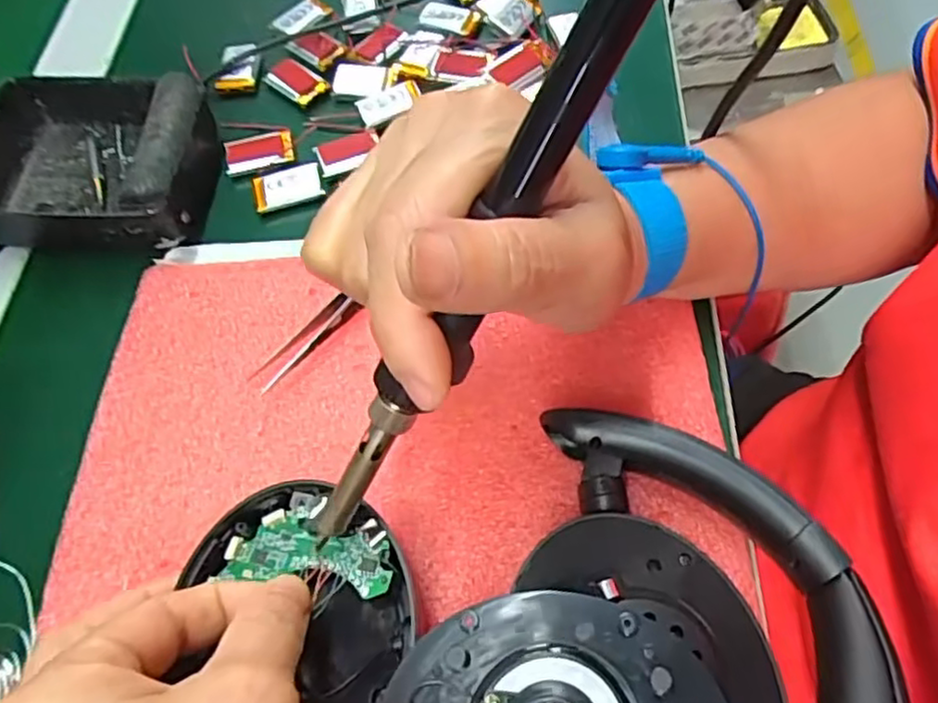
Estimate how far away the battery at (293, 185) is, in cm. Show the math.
Opposite edges: (253, 197), (321, 179)
Physical size ~ 3.2 cm
Size in pixels = sqrt((321 - 253)**2 + (197 - 179)**2) = 70 px
Focal length ~ 700 px
Depth = focal length * physical size / size in pixels = 700 * 3.2 / 70 = 32.0 cm
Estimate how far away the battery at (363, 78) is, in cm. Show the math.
Opposite edges: (333, 78), (388, 84)
Physical size ~ 2.8 cm
Size in pixels = sqrt((388 - 333)**2 + (84 - 78)**2) = 55 px
Depth = focal length * physical size / size in pixels = 700 * 2.8 / 55 = 35.6 cm
